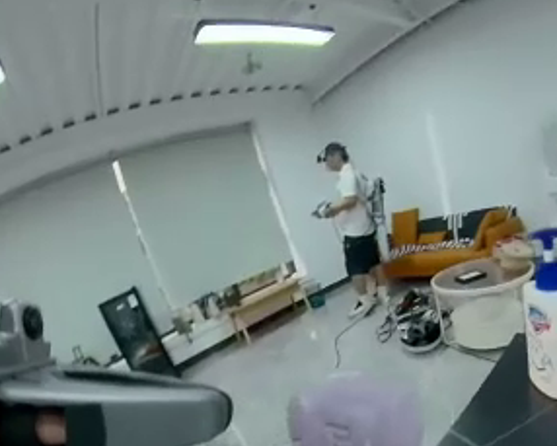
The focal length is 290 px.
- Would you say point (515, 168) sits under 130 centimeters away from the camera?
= No
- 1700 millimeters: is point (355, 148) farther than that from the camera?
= Yes
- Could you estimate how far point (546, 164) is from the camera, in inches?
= 68.3
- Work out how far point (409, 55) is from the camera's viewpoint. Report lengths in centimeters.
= 281.9
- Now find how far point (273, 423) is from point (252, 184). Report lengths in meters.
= 2.947
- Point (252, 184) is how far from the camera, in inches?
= 152.1
